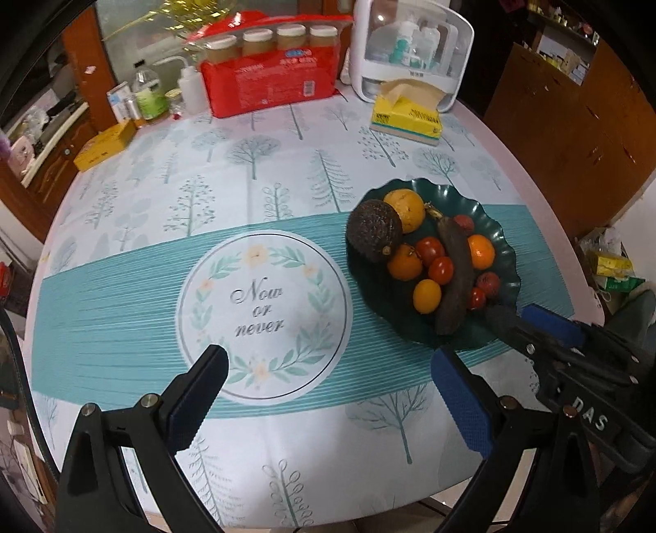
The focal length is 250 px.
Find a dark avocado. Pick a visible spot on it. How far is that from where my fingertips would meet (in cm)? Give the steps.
Where the fingertips would meet: at (326, 343), depth ≈ 13.1 cm
Dark avocado: at (374, 228), depth ≈ 23.5 cm
Forward = object depth - fingertip depth = 23.5 - 13.1 = 10.4 cm
Right of the fingertips ≈ 4.6 cm
Down from the fingertips ≈ -8.2 cm
Straight-line distance = sqrt(forward^2 + right^2 + down^2) = sqrt(10.4^2 + 4.6^2 + (-8.2)^2) = 14.0 cm
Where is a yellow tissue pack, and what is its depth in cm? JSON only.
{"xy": [406, 104], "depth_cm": 37.0}
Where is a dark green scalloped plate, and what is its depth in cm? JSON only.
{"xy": [388, 297], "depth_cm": 26.2}
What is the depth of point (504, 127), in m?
1.39
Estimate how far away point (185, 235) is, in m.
0.30
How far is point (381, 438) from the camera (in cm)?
21.1
